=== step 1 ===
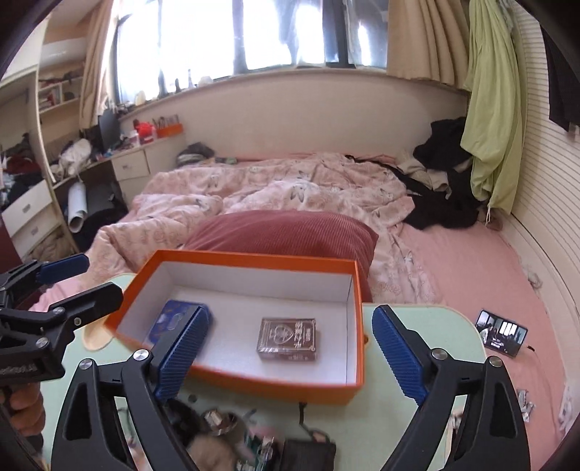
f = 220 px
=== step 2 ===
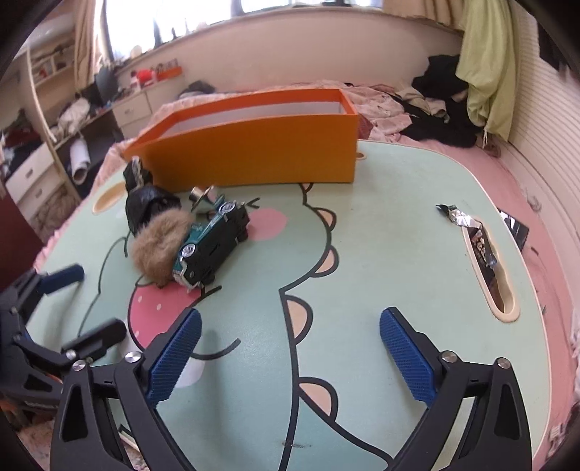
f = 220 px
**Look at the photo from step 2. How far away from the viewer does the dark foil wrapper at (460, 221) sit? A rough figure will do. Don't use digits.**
fifteen centimetres

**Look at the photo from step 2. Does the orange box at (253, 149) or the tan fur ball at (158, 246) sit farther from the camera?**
the orange box

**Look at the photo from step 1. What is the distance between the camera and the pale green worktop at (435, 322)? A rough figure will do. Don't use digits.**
twenty-one centimetres

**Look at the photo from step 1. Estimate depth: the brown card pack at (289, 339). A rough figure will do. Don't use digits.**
twenty centimetres

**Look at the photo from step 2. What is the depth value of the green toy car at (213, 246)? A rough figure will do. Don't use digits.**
fourteen centimetres

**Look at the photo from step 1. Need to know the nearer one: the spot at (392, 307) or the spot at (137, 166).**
the spot at (392, 307)

